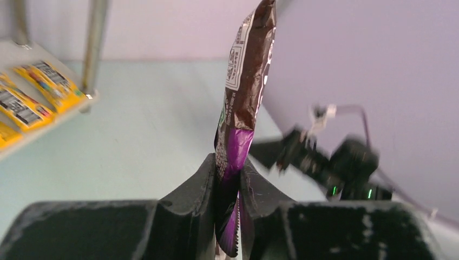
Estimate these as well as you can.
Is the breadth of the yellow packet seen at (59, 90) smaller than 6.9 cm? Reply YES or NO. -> YES.
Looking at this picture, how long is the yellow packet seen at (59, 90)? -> In the real world, the longest dimension of the yellow packet seen at (59, 90) is about 11.9 cm.
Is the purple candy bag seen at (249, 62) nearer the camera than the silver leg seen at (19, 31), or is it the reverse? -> Between the purple candy bag seen at (249, 62) and the silver leg seen at (19, 31), the lens is nearest to the purple candy bag.
